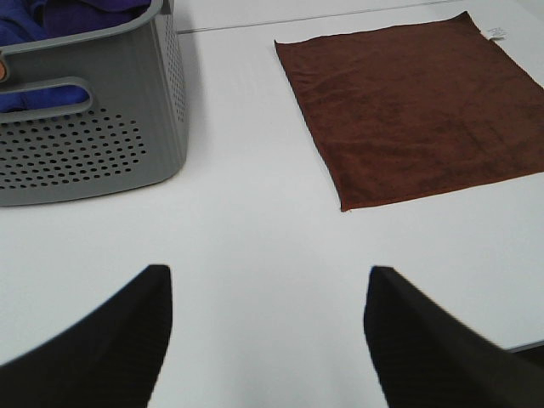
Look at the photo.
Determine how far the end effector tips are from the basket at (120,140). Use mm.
338 millimetres
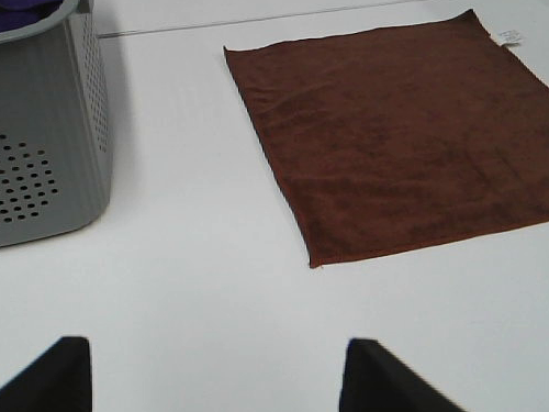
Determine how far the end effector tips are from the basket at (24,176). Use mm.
337 millimetres
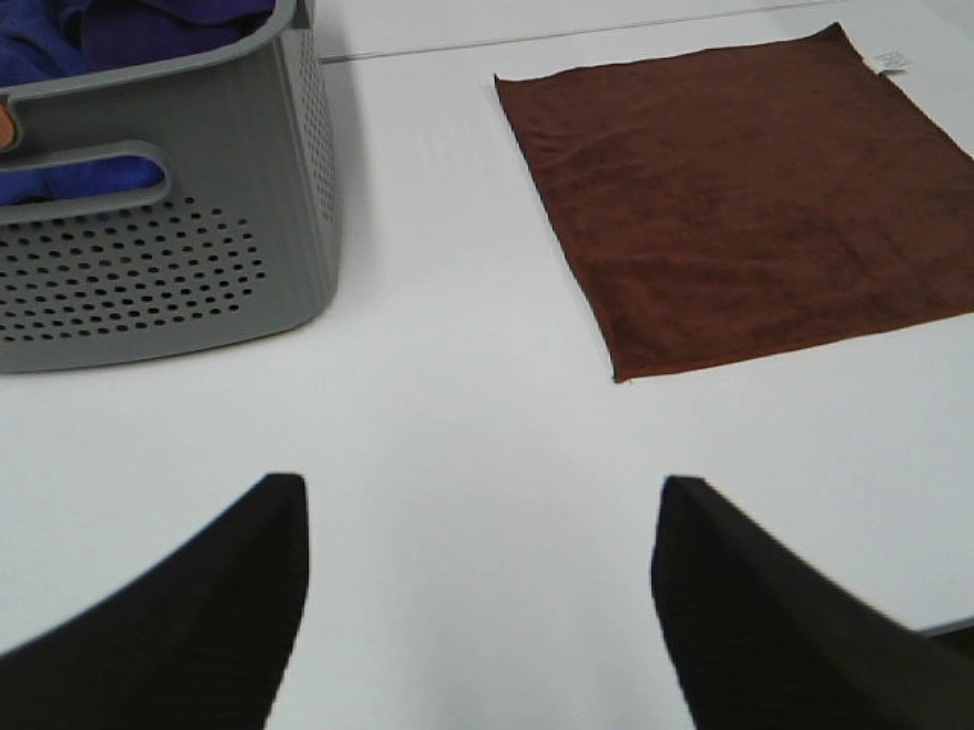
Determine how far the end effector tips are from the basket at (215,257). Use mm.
341 millimetres
